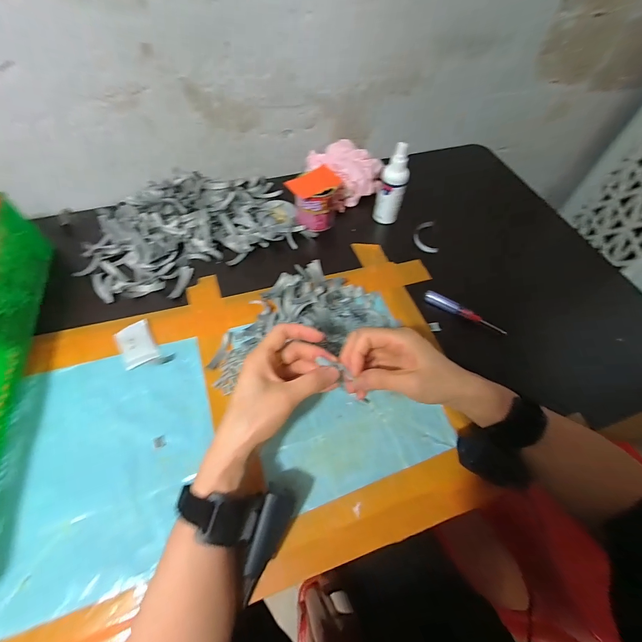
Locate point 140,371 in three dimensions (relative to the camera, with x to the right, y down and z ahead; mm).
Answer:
(-223, 62, 398)

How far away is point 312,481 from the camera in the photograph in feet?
1.119

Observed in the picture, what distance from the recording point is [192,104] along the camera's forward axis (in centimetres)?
48.6

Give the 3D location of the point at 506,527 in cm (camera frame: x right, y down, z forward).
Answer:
(34.9, 38.7, 60.6)

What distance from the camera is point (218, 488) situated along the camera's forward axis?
0.863ft

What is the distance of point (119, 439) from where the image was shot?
35.6 cm

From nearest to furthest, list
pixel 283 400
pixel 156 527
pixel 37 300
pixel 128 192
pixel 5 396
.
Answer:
pixel 283 400
pixel 156 527
pixel 5 396
pixel 37 300
pixel 128 192

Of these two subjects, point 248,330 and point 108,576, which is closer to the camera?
point 108,576

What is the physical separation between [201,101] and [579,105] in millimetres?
920

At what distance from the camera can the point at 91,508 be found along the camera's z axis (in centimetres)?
31.8

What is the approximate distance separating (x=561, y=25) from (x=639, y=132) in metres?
0.283

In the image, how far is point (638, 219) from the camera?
62.8 cm

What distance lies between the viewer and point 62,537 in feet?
0.998

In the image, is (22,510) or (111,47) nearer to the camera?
(22,510)

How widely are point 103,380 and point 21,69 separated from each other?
15.47 inches

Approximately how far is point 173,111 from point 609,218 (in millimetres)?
892

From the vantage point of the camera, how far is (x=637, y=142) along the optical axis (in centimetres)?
65.5

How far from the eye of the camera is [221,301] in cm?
45.4

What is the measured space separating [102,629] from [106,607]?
1.5 centimetres

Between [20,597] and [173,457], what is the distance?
15.4 cm

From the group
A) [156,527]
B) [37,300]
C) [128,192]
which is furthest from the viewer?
[128,192]

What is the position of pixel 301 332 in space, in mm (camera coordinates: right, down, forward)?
(-20, 11, 328)

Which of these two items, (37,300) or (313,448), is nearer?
(313,448)
